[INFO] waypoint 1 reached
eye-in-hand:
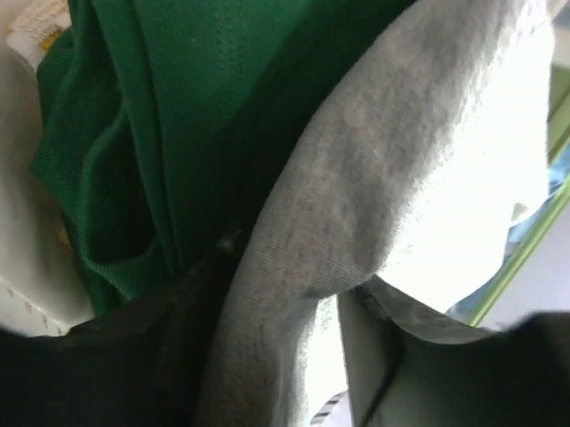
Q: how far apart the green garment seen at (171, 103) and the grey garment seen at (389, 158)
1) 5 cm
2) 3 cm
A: 1
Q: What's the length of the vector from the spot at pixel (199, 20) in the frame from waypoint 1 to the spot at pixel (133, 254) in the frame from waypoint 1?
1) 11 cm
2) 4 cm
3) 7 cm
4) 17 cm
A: 3
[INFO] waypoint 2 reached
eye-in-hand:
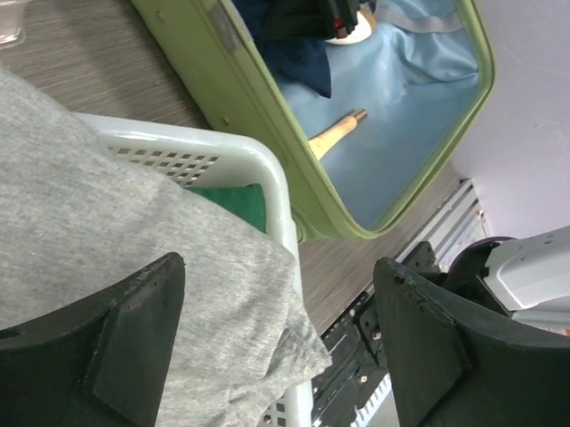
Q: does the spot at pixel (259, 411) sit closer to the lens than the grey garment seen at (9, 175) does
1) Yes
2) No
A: 2
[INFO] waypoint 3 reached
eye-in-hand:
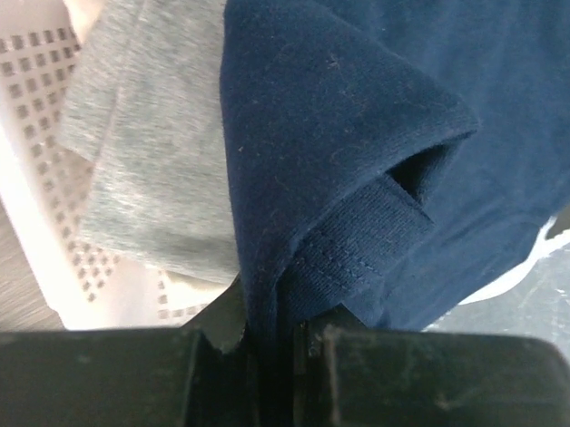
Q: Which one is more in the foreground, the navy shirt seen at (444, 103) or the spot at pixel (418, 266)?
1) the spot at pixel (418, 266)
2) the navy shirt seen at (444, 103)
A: 2
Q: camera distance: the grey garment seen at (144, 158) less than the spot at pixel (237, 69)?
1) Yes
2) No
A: 2
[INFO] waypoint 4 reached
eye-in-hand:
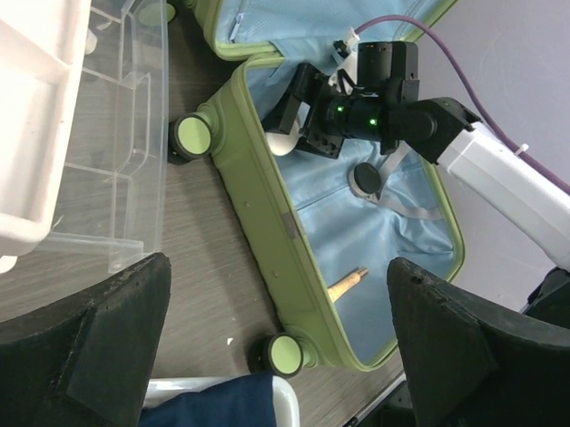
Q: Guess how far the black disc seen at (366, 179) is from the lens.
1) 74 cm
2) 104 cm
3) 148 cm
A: 1
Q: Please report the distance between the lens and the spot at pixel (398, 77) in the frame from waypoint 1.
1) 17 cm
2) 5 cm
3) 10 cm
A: 3
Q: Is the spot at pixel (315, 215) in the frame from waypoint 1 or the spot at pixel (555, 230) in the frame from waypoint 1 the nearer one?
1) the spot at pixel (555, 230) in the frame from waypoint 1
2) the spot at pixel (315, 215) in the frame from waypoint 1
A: 2
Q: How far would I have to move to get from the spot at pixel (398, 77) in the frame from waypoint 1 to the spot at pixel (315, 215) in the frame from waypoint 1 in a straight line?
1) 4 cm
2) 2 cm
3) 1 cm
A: 1
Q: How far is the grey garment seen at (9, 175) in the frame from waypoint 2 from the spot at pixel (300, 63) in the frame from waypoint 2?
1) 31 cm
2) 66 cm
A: 1
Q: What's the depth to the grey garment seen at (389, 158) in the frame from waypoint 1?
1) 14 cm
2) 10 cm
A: 2
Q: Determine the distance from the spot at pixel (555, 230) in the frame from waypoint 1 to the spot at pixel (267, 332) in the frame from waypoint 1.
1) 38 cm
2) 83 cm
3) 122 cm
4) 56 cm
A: 2
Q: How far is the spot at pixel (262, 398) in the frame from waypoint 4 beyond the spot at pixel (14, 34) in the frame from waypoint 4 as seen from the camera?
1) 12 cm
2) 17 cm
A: 2
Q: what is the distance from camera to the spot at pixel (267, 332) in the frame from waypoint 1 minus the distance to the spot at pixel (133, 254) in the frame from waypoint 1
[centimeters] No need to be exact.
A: -2 cm
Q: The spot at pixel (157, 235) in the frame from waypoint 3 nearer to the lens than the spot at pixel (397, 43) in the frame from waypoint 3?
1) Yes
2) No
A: 2
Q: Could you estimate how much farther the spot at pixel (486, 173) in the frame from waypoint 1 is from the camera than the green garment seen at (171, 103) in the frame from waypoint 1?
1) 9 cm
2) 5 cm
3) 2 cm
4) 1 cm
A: 1
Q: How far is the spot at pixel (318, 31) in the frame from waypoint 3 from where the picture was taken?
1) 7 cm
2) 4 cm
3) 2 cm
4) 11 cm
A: 4
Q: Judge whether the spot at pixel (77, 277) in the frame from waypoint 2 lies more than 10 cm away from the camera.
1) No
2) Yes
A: 2
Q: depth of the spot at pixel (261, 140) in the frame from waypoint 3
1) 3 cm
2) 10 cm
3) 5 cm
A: 2
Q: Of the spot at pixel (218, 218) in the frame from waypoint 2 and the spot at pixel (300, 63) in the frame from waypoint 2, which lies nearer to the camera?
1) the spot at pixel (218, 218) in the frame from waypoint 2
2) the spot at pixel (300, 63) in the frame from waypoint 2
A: 1
